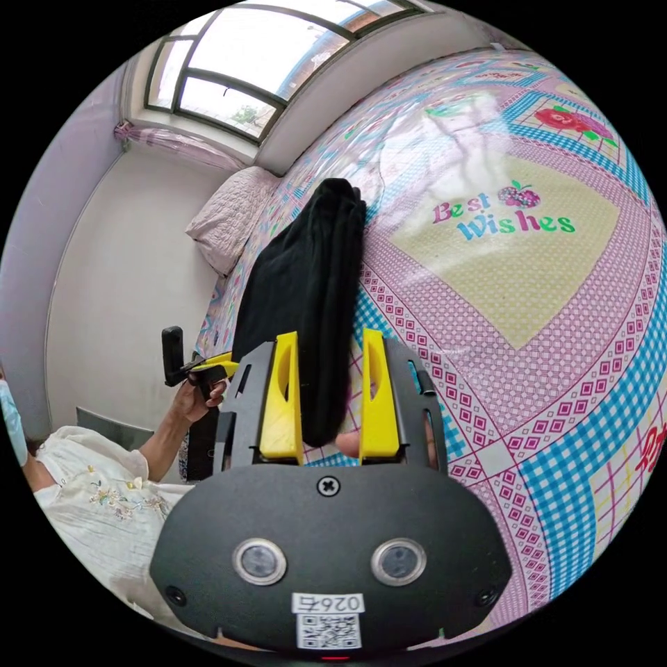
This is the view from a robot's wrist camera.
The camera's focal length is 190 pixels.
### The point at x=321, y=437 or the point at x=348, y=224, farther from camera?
point at x=348, y=224

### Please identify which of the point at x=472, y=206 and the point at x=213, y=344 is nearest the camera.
point at x=472, y=206

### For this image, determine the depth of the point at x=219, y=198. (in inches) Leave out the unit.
53.7

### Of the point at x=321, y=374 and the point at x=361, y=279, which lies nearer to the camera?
point at x=321, y=374

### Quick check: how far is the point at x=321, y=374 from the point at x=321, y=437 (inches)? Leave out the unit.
2.7

